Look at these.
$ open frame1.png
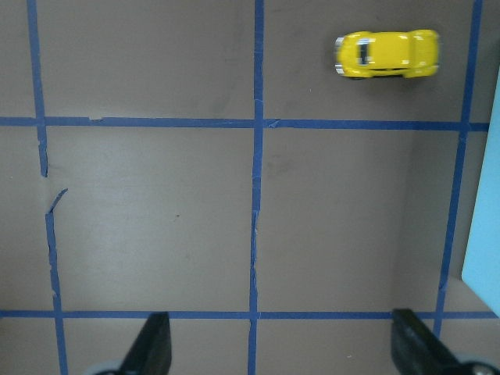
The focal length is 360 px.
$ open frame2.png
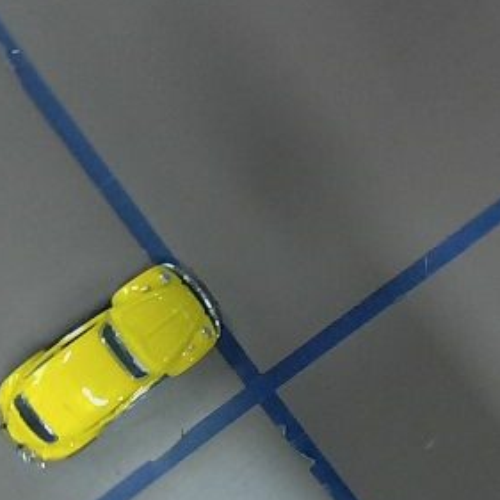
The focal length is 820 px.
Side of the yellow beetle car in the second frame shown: left.
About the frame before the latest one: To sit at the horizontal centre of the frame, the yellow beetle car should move left.
